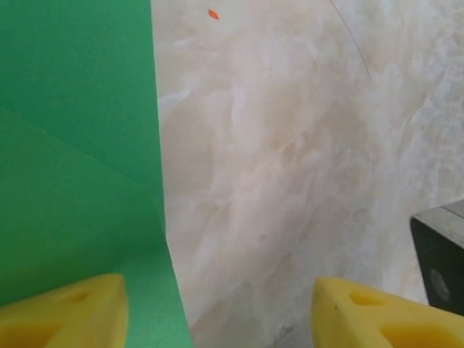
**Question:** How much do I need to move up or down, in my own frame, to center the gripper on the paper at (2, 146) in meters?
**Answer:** Up 0.039m

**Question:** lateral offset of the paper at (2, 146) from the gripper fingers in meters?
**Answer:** Left 0.037m

